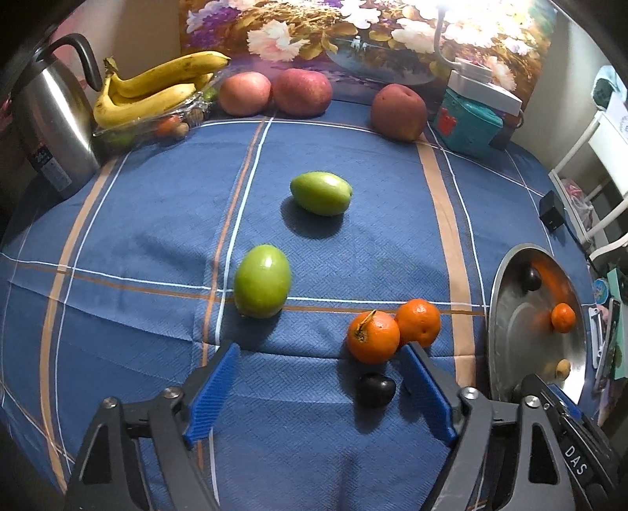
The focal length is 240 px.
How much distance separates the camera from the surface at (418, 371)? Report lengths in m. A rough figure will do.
0.09 metres
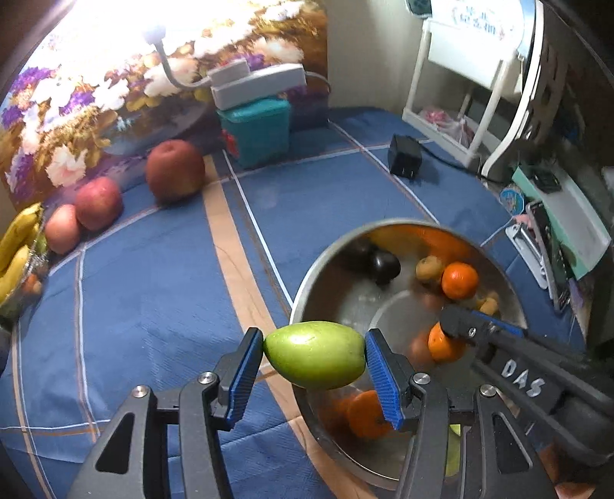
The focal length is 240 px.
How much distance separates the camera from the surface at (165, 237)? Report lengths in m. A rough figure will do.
0.22 metres
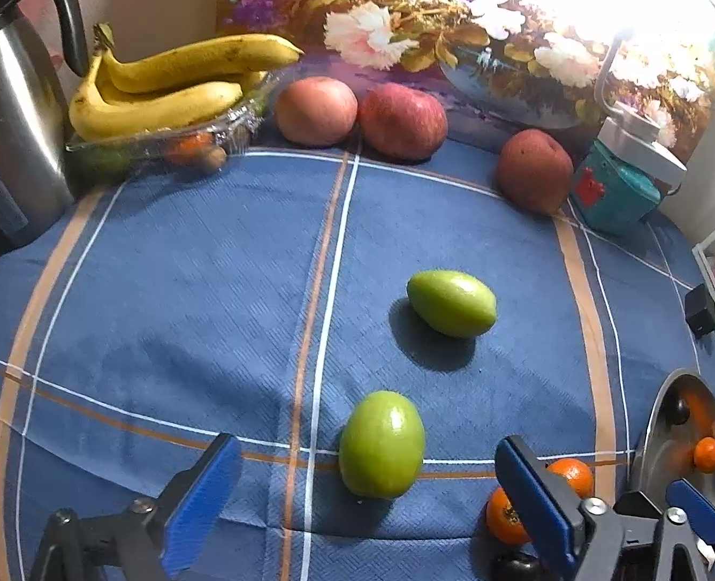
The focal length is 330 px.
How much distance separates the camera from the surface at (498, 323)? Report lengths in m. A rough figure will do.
0.20 metres
